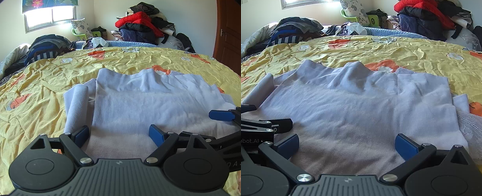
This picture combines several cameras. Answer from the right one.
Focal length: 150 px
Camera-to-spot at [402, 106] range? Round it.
19 centimeters

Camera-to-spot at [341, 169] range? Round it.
12 centimeters

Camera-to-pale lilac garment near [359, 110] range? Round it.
18 centimeters

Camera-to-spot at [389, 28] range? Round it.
225 centimeters

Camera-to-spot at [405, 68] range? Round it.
28 centimeters

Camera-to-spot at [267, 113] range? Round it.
19 centimeters

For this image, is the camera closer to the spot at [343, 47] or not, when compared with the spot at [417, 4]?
yes

